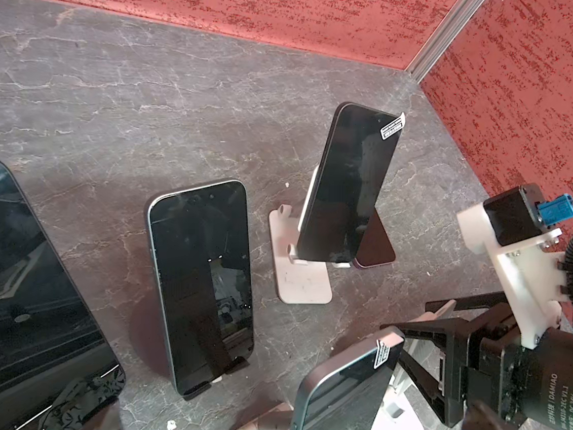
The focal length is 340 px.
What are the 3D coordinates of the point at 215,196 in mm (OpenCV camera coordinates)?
(-47, -11, 229)

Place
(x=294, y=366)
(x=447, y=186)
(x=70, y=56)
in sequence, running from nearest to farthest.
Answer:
(x=294, y=366), (x=70, y=56), (x=447, y=186)

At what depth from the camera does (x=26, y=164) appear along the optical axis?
32.8 cm

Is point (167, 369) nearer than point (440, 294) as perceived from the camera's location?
Yes

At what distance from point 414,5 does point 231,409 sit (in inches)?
29.53

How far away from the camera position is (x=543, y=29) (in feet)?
2.060

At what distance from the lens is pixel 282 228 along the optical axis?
0.407 metres

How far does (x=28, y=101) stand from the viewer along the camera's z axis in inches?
14.30

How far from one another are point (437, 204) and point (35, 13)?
0.619m

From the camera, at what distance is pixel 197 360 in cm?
25.1

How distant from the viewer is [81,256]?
30.6cm

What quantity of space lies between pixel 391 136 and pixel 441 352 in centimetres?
18.0

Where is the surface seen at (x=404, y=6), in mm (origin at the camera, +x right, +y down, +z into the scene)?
(237, -389, 693)

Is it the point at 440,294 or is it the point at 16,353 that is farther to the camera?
the point at 440,294

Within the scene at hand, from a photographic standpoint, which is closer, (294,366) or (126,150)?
(294,366)

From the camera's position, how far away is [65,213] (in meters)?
0.319

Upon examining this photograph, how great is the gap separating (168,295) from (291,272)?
0.179 meters

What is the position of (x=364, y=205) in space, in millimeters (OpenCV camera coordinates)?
(79, -8, 342)

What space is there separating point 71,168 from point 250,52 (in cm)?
34.7

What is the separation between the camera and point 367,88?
680 millimetres

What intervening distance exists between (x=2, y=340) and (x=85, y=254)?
0.151 m

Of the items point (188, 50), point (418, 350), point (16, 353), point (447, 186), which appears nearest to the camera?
point (16, 353)

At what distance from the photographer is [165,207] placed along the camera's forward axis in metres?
0.207
